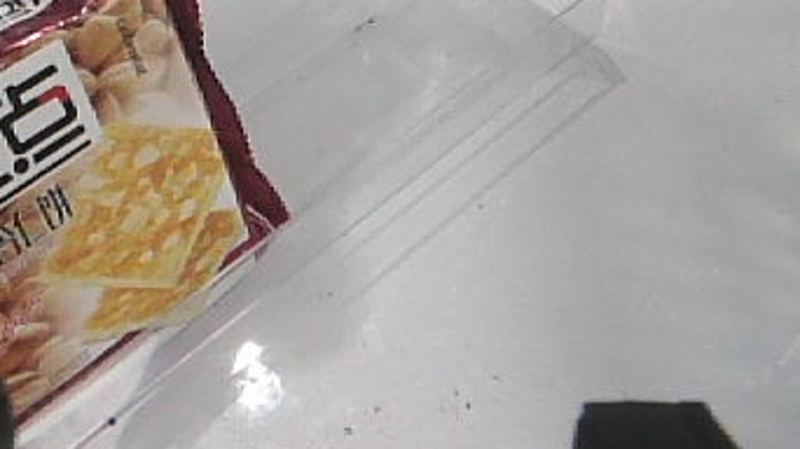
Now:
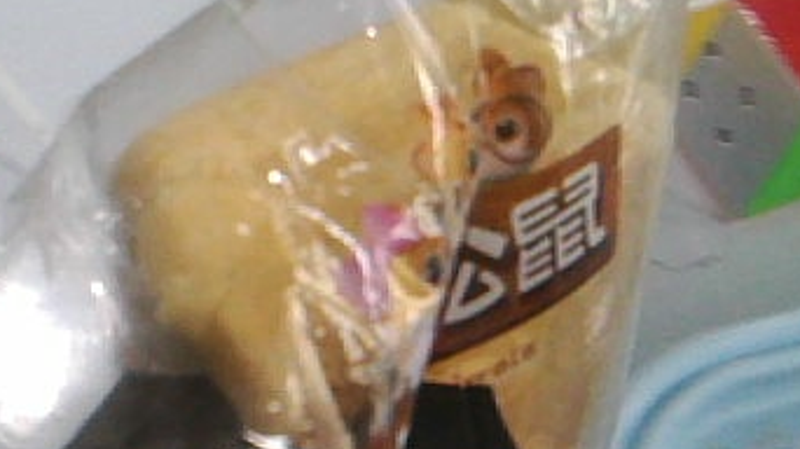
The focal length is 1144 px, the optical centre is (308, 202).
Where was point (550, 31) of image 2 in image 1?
out of view
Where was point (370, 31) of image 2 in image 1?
out of view
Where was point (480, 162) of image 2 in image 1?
out of view
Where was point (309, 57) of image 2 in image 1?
out of view
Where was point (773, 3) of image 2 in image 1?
out of view
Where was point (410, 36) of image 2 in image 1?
out of view
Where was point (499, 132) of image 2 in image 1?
out of view
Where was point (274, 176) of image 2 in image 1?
out of view
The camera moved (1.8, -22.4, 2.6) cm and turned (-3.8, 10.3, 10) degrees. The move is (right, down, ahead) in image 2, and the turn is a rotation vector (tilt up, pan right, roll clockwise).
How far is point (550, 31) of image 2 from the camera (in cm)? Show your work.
Match in image 1: out of view, so can't triangulate
Estimated depth: about 11.8 cm
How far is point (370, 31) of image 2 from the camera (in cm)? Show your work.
Match in image 1: out of view, so can't triangulate
Estimated depth: about 11.4 cm
